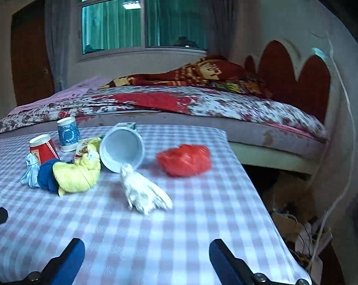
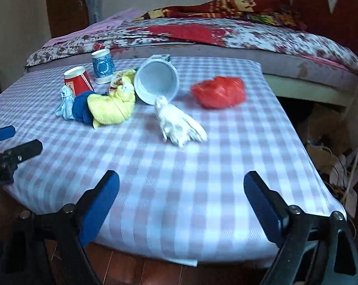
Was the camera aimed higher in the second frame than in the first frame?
no
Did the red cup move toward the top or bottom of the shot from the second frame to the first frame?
bottom
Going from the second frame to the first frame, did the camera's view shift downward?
no
